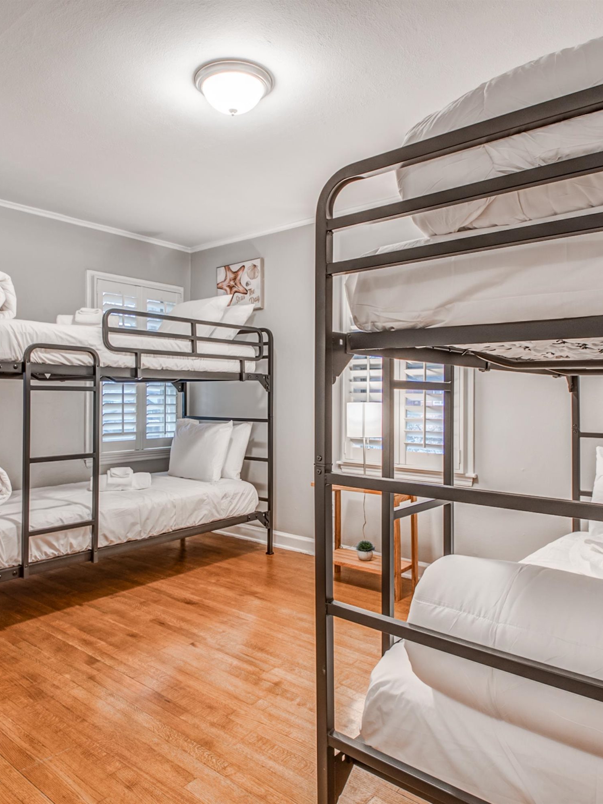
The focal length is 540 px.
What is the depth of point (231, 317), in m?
4.13
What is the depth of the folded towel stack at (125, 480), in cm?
371.1
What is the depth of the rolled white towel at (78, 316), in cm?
356.1
